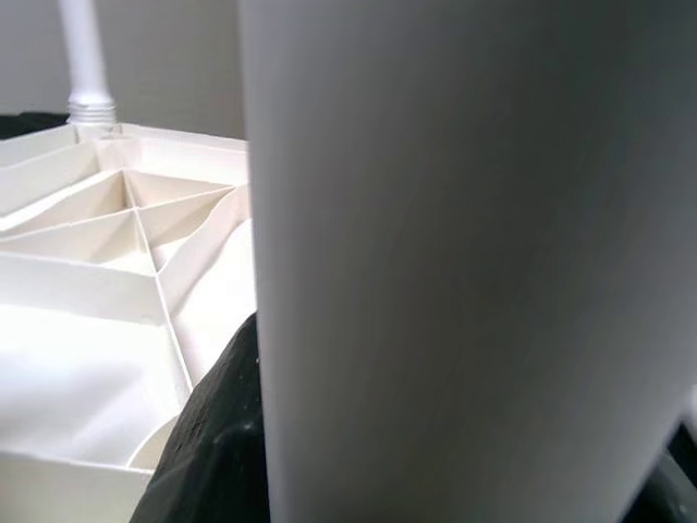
**Question:** Find the depth of the spot at x=38, y=422.
[A] 7.1 inches
[B] 4.7 inches
**Answer:** A

**Question:** Find the depth of the spot at x=199, y=298.
[A] 11.1 inches
[B] 16.9 inches
[C] 7.3 inches
[D] 25.8 inches
**Answer:** A

**Question:** Find the depth of the spot at x=98, y=171.
[A] 5.4 inches
[B] 9.6 inches
[C] 17.3 inches
[D] 31.0 inches
**Answer:** C

**Question:** Find the depth of the spot at x=452, y=429.
[A] 2.4 inches
[B] 1.5 inches
[C] 6.7 inches
[D] 4.1 inches
**Answer:** A

**Question:** Find the depth of the spot at x=366, y=409.
[A] 2.5 inches
[B] 5.4 inches
**Answer:** A

**Question:** Find the depth of the spot at x=309, y=298.
[A] 2.4 inches
[B] 1.3 inches
**Answer:** A

**Question:** Estimate the distance between the camera and the spot at x=515, y=180.
[A] 0.8 inches
[B] 1.2 inches
[C] 3.1 inches
[D] 2.0 inches
**Answer:** D

**Question:** Length of the straight line joining the spot at x=98, y=171 and the spot at x=515, y=180?
[A] 9.6 inches
[B] 4.9 inches
[C] 18.8 inches
**Answer:** C

